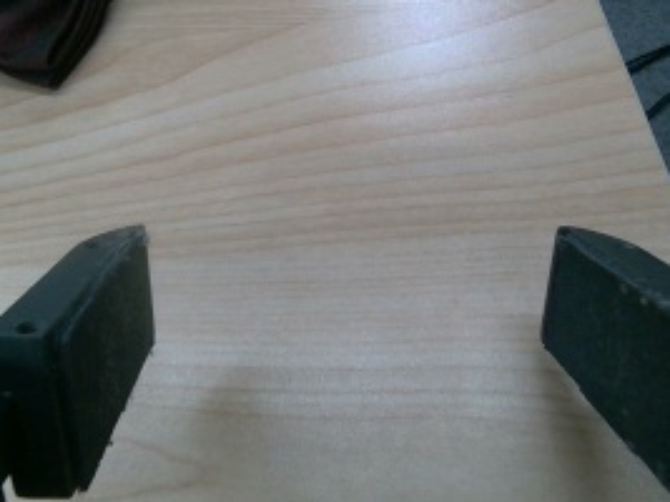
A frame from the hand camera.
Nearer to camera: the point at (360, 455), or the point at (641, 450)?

the point at (641, 450)

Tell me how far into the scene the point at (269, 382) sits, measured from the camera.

about 11.2 cm

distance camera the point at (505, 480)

about 9.7 cm

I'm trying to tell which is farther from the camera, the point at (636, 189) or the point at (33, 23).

the point at (33, 23)

